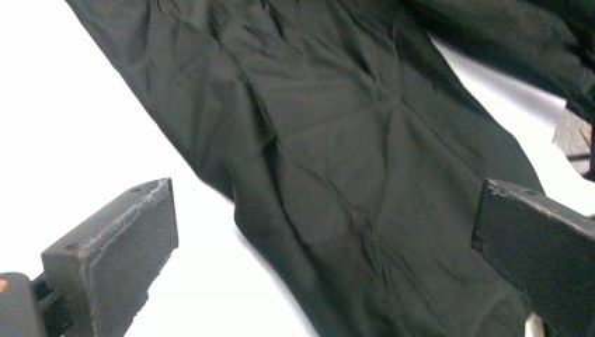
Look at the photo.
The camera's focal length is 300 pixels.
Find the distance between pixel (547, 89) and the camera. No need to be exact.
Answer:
It's about 25 centimeters away.
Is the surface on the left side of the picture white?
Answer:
Yes, the surface on the left side is white.
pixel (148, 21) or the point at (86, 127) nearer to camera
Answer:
The point at (86, 127) is nearer the lens.
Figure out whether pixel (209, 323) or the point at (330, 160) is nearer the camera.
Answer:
Pixel (209, 323), it seems.
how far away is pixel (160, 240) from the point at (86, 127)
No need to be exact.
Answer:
Looks like 8 centimeters.
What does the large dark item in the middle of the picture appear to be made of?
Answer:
Woven fabric
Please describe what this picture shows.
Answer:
A wrinkled dark garment or piece of cloth lies across a bright white surface, with dark gripper fingers visible at the lower left and right edges.
